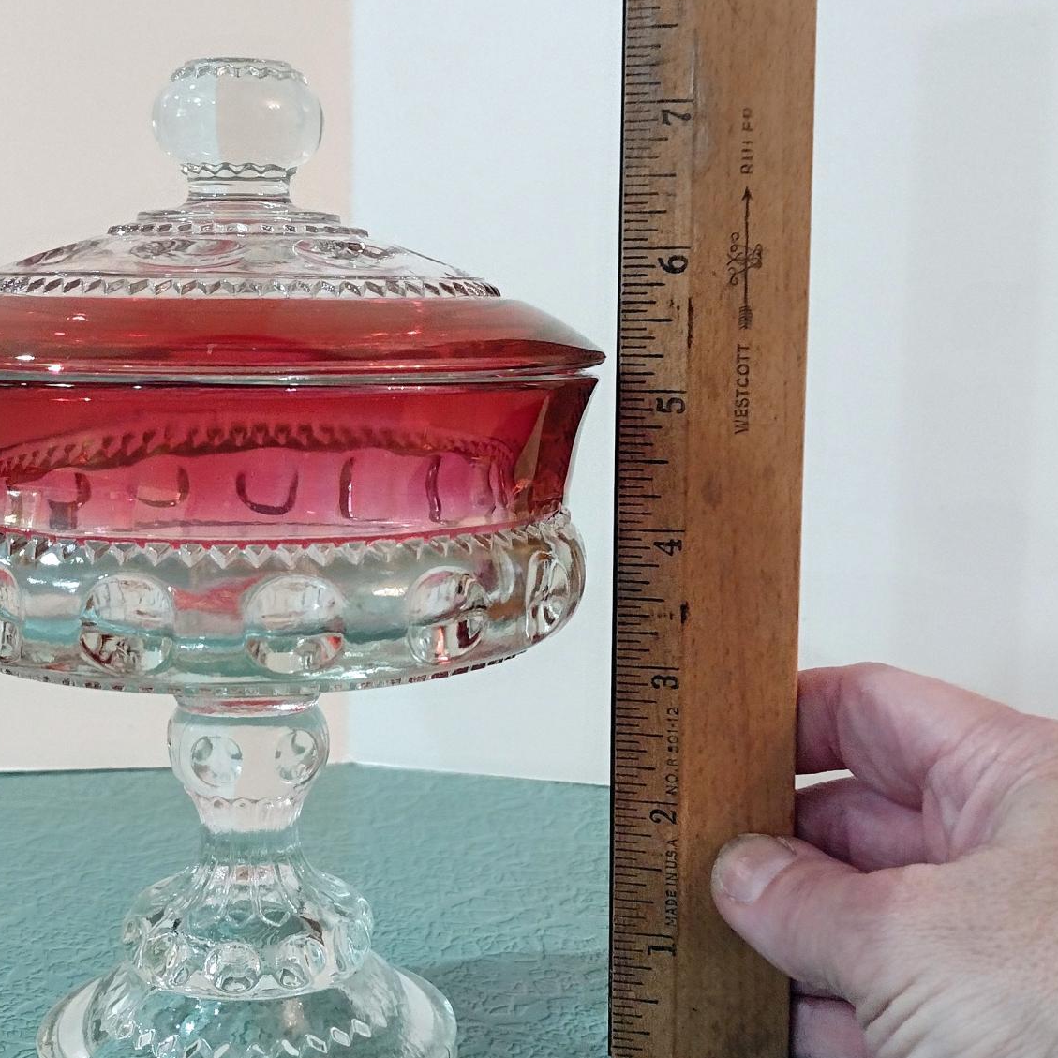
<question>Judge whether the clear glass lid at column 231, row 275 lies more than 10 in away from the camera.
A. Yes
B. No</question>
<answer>A.</answer>
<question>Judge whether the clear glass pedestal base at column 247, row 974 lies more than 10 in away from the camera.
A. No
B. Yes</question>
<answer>B.</answer>
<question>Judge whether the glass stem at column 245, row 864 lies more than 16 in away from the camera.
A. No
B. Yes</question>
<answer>B.</answer>
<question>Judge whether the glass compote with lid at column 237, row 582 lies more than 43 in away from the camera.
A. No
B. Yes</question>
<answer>A.</answer>
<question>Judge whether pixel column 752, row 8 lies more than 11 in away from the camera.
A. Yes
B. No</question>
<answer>A.</answer>
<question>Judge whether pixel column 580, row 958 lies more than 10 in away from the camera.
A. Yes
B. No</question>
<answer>A.</answer>
